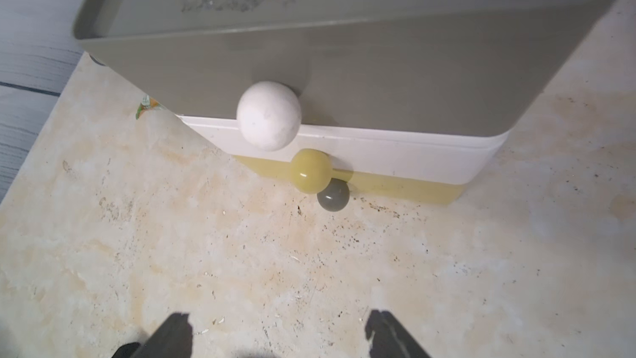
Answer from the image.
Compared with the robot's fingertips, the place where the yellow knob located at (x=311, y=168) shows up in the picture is higher.
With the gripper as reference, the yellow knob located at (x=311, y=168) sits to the right.
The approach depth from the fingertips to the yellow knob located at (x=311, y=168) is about 10.0 centimetres.
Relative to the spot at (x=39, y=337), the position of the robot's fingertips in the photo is higher.
